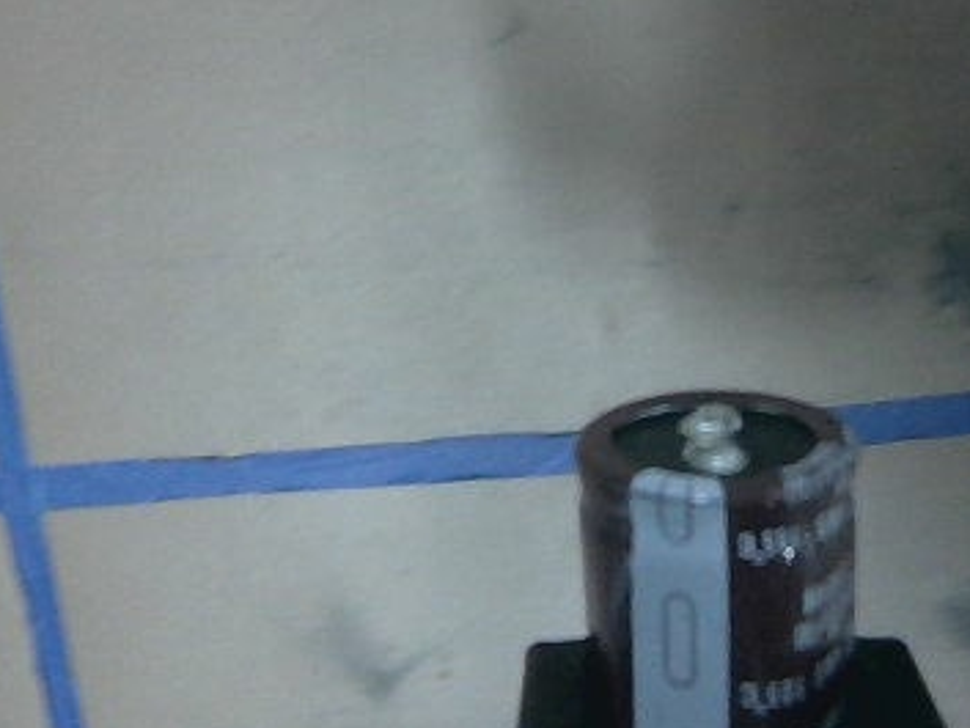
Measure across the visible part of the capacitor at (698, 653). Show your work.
Physical size ≈ 2.8 cm
Edge pixels: (600, 653), (847, 653)
Size in the image = 847 − 600 = 247 px
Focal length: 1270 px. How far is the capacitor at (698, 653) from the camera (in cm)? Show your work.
Distance = focal length × physical size / size in the image = 1270 × 2.8 / 247 = 14.4 cm
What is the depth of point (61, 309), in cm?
28.8
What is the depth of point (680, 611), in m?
0.14
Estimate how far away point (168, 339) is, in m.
0.29
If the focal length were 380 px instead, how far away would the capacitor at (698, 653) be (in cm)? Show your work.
Distance = focal length × physical size / size in the image = 380 × 2.8 / 247 = 4.3 cm
